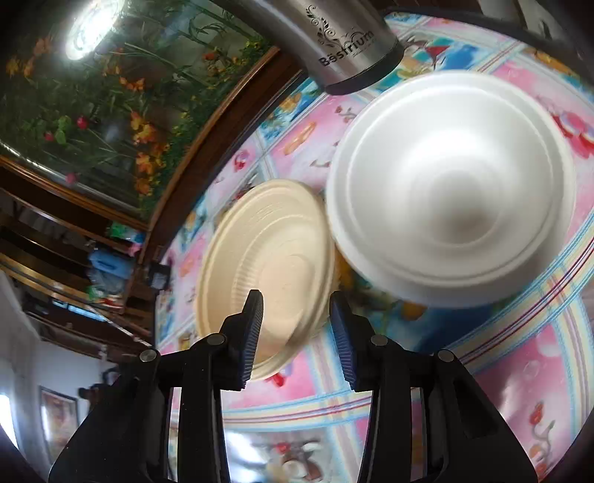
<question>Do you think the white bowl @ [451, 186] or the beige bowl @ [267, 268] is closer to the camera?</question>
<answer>The white bowl</answer>
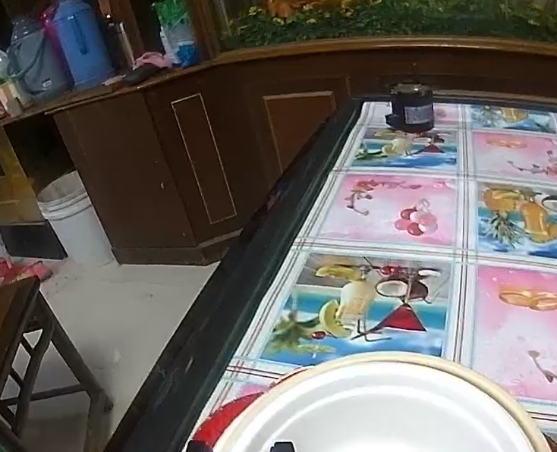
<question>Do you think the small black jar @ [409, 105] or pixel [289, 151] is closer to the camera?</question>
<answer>The small black jar @ [409, 105]</answer>
